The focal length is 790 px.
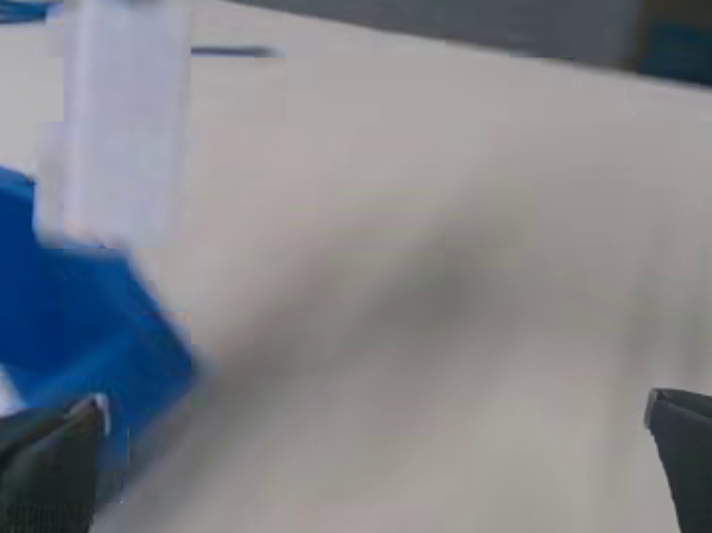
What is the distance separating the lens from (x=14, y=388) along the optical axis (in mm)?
258

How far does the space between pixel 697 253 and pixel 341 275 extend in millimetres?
178

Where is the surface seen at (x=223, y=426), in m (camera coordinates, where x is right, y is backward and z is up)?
(-0.044, -0.255, -0.053)

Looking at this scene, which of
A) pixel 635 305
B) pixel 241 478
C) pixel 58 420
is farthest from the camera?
pixel 635 305

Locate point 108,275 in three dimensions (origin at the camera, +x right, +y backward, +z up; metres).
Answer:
(-0.071, -0.221, -0.003)

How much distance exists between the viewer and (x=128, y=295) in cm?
22.4

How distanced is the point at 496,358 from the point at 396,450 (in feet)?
0.221

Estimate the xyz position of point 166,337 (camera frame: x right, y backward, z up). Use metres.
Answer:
(-0.056, -0.229, -0.021)

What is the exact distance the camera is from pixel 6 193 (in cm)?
22.9

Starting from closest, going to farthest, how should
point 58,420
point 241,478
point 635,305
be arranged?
point 58,420 < point 241,478 < point 635,305

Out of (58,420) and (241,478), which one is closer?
(58,420)

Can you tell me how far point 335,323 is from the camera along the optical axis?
0.312 meters

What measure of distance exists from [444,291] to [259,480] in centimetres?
13.4

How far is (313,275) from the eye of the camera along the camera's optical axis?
0.340 metres

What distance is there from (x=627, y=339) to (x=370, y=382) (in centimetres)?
11.3

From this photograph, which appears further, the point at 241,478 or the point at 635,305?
the point at 635,305

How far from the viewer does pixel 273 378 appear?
279 millimetres

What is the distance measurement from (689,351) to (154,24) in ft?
0.799

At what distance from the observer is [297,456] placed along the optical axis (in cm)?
24.7

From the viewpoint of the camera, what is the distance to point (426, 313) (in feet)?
1.061

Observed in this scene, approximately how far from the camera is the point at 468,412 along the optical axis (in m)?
0.272

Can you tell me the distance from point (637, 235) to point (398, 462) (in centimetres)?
20.9
